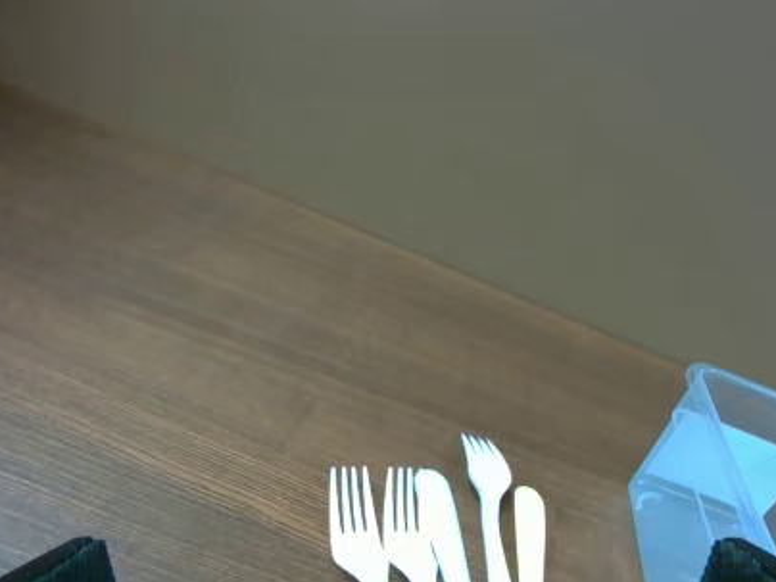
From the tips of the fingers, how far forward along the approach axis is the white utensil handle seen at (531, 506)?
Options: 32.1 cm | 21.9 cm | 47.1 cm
21.9 cm
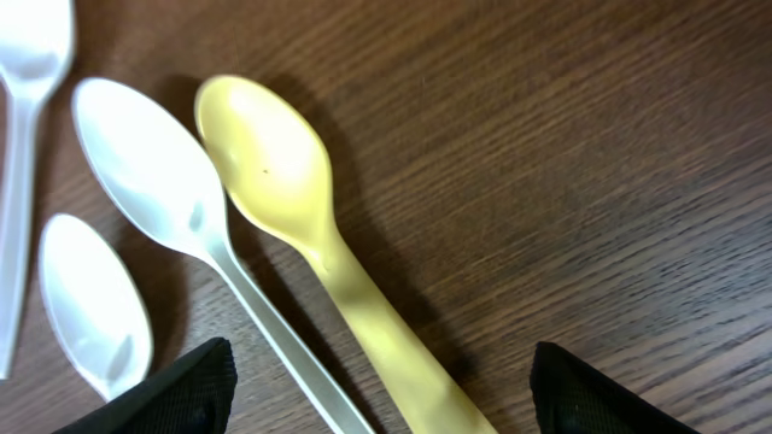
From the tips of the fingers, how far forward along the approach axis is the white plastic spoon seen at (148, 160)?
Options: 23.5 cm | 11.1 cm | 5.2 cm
5.2 cm
